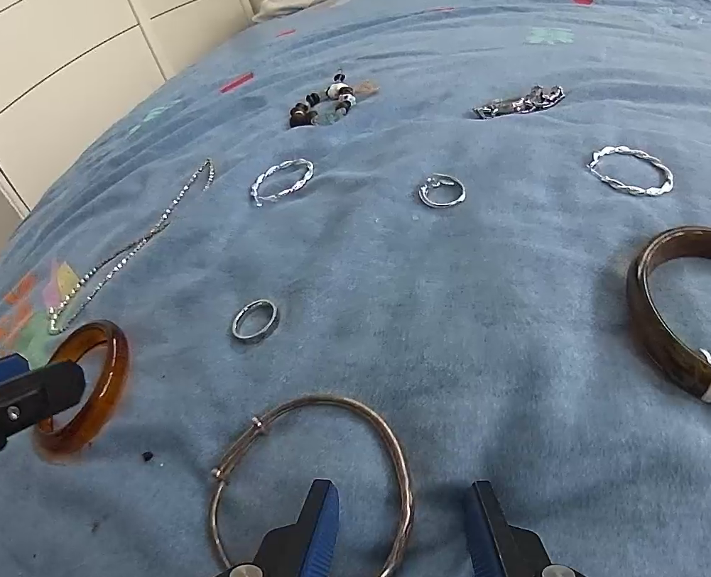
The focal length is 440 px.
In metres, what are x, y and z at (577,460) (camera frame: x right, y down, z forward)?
(0.058, 0.043, 0.097)

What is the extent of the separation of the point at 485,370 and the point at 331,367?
0.051m

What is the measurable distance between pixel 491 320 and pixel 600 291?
0.039 metres

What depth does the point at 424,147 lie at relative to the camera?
0.736 feet

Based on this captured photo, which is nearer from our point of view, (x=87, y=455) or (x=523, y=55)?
(x=87, y=455)

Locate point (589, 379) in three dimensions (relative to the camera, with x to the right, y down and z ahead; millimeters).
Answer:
(67, 24, 111)

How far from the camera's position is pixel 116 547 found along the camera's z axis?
0.409 ft

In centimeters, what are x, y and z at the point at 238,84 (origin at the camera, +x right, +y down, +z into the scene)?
(-14.2, -24.8, 47.1)

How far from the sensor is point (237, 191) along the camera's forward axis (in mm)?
260

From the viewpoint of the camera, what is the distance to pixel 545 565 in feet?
0.222

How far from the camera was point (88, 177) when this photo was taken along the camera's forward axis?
478mm

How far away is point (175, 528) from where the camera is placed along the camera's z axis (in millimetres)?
123

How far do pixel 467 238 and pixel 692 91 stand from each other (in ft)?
0.826

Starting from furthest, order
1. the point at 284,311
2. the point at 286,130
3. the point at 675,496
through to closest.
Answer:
1. the point at 286,130
2. the point at 284,311
3. the point at 675,496

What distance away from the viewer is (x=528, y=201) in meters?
0.170

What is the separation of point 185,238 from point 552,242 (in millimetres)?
195

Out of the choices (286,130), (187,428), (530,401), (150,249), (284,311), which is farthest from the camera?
(286,130)

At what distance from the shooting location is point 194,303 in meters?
0.200

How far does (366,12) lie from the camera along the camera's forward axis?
0.697 meters

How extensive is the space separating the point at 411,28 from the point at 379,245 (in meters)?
0.432

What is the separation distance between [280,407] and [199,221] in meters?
0.155

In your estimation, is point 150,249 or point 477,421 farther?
point 150,249

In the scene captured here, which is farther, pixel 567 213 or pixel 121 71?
pixel 121 71
